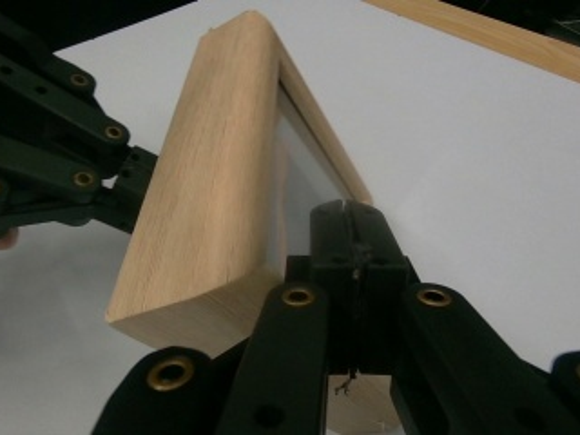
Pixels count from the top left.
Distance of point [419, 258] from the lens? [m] about 0.21 metres
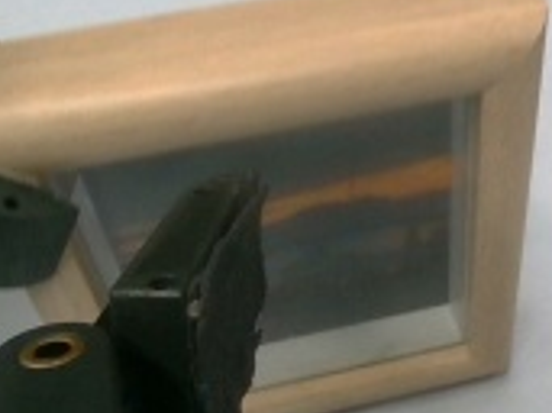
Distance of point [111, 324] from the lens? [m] about 0.07 metres
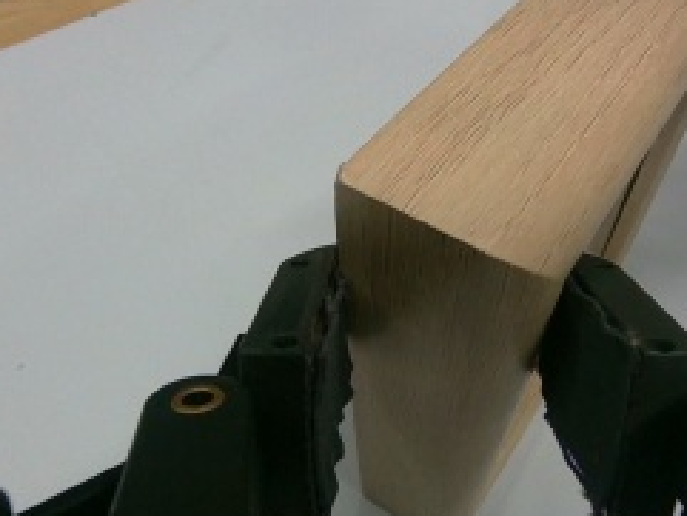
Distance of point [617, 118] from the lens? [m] about 0.09 metres
